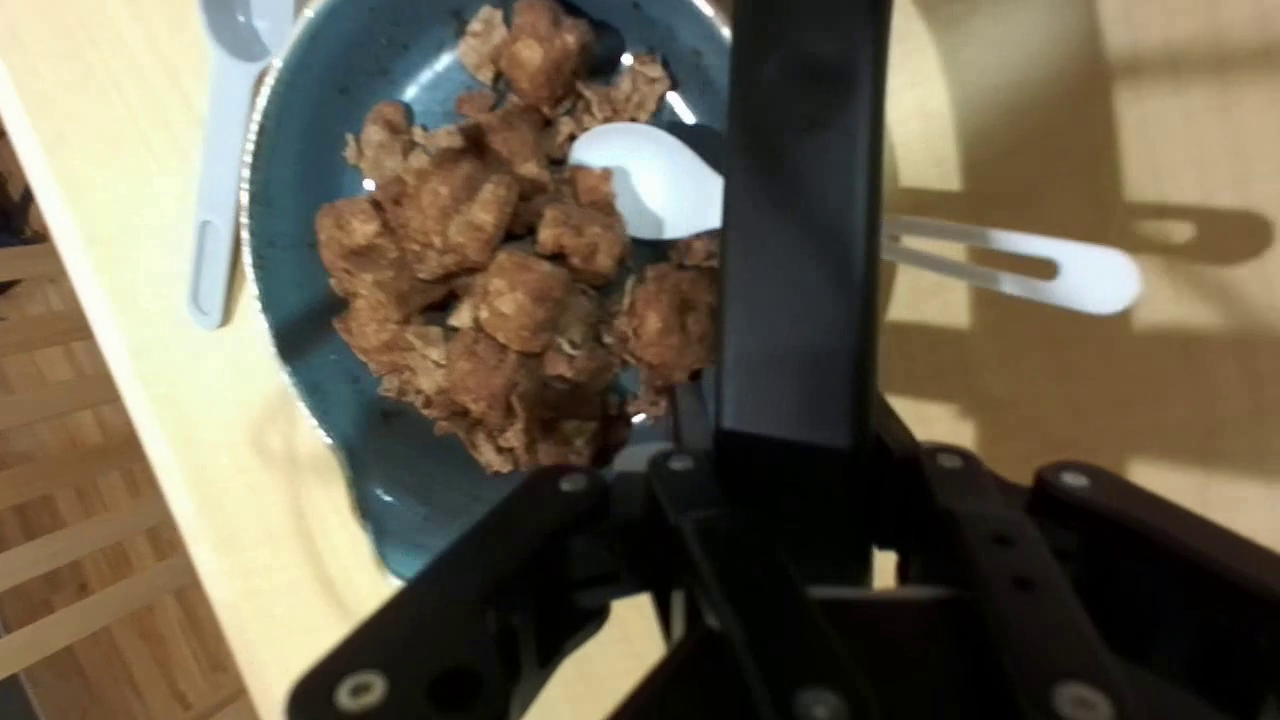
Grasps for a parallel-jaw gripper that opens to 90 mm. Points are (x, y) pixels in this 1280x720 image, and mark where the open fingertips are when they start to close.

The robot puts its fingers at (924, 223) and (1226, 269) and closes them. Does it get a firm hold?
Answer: Yes

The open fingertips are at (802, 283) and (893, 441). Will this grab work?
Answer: No

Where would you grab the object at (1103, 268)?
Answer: [[1013, 356], [1073, 166]]

